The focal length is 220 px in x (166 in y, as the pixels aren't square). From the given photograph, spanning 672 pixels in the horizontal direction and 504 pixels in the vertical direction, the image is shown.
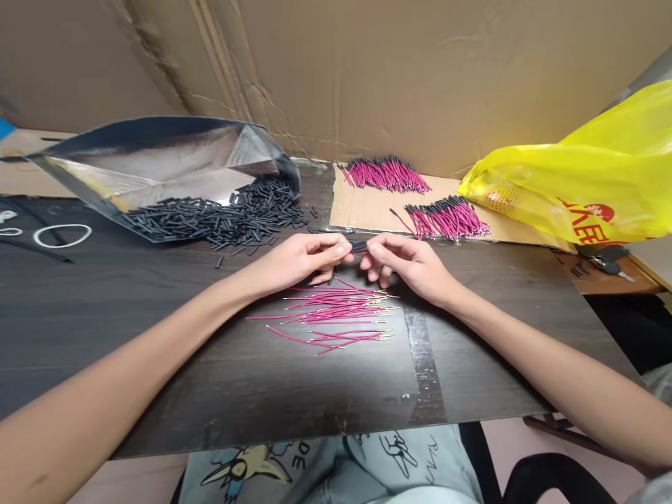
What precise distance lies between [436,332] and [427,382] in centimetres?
6.3

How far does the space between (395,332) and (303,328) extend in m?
0.100

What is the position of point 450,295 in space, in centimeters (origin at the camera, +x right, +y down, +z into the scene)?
(11.8, 6.0, 21.0)

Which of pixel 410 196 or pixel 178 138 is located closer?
pixel 178 138

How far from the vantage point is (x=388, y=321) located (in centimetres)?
24.8

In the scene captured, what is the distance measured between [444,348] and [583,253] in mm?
367

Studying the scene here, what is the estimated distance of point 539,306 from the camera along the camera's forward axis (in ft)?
0.819

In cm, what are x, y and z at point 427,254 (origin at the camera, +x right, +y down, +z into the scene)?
(9.9, 0.3, 22.4)

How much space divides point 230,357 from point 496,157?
522mm

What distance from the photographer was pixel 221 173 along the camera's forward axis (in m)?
0.353

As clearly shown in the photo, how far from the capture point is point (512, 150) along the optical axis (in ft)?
0.981

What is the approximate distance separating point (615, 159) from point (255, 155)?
431mm

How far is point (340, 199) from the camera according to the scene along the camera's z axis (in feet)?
1.235

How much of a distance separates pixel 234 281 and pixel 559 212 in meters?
0.454

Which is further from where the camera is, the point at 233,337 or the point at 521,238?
the point at 521,238

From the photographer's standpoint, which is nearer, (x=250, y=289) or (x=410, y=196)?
(x=250, y=289)

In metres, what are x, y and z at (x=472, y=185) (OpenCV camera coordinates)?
(0.260, -0.169, 0.380)

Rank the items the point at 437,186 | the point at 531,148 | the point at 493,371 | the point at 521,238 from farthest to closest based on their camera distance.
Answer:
1. the point at 437,186
2. the point at 521,238
3. the point at 531,148
4. the point at 493,371

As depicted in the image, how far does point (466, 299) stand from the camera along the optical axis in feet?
0.677

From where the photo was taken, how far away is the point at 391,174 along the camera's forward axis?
1.285ft

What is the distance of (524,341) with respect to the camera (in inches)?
7.13

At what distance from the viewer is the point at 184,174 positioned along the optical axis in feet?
1.095

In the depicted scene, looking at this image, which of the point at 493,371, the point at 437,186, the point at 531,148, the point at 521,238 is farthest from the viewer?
the point at 437,186
